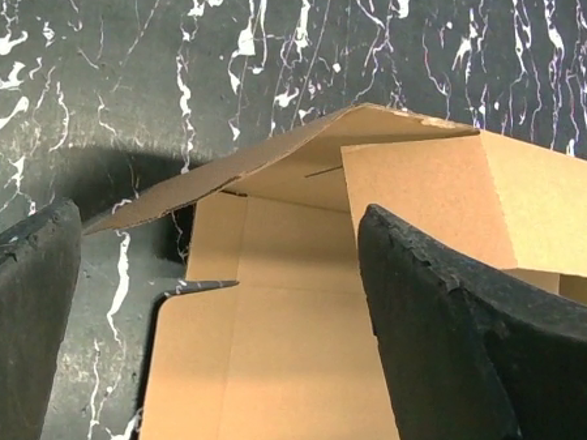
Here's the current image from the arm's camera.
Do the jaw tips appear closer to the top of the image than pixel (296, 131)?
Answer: no
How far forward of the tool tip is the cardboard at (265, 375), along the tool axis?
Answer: approx. 40 millimeters
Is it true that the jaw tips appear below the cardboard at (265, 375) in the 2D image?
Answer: no
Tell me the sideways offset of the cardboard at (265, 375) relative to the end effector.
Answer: 29 millimeters right
